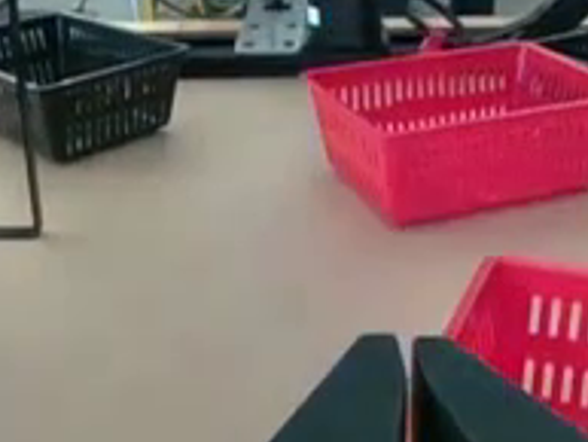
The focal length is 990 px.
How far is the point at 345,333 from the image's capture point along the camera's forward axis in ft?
1.158

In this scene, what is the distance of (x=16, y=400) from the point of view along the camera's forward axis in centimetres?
33.1

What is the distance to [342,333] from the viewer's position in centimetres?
35.3

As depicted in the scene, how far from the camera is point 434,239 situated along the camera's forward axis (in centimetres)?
40.8

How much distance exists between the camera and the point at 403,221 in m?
0.417

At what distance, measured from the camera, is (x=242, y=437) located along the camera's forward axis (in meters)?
0.312

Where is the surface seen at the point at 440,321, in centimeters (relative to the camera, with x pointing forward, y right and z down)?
(35.9, 5.3, 3.7)

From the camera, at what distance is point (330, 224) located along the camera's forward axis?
1.372ft

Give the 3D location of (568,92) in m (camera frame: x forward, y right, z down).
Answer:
(0.517, 0.145, -0.068)

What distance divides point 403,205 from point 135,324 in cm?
12.5

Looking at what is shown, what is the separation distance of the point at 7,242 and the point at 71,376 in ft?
0.324

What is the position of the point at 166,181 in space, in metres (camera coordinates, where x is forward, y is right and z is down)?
(0.457, -0.059, -0.018)

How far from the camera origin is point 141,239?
41.5cm

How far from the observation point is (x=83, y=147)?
498 millimetres
